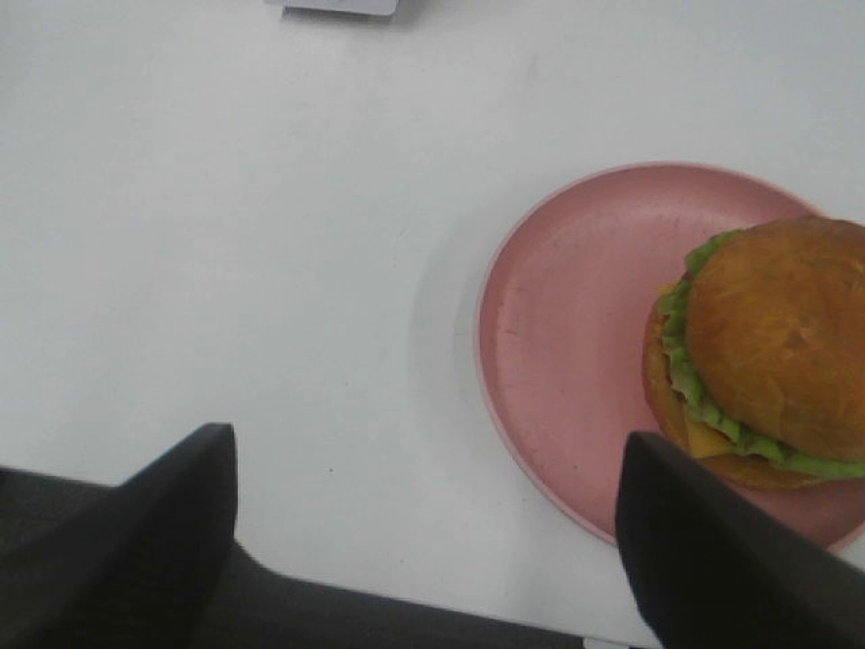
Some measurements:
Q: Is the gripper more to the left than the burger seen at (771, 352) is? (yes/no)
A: Yes
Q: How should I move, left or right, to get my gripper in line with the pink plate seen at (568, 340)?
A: right
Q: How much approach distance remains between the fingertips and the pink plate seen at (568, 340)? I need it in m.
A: 0.197
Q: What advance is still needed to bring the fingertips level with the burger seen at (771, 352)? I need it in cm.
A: 10.5
